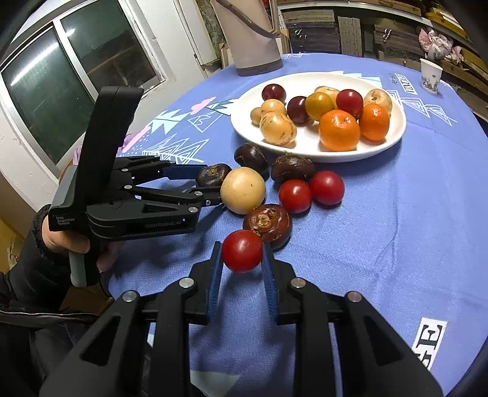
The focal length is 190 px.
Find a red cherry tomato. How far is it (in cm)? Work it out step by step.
Location: (243, 245)
Endpoints: (241, 272), (242, 230)
Apparent span = sqrt((242 - 241)**2 + (272 - 230)**2) = 42 px
Physical span ~ 2.6 cm
Distance = focal length * physical span / apparent span = 190 * 2.6 / 42 = 11.8 cm
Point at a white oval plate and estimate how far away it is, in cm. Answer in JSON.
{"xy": [297, 84], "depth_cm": 29.8}
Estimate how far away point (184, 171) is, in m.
0.212
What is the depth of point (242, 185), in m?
0.165
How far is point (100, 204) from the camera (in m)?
0.106
